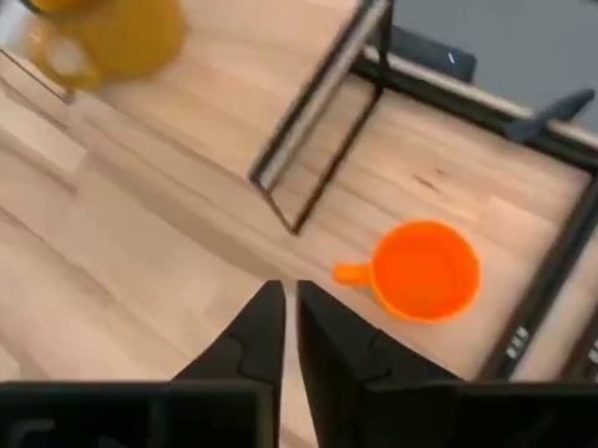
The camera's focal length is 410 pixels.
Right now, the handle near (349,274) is 287 millimetres from the gripper tips.
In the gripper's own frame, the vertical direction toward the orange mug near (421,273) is down.
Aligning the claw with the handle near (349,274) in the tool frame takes 77 millimetres to the right and 121 millimetres down.
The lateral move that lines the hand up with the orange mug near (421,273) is 150 millimetres to the right.
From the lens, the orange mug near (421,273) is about 395 millimetres away.
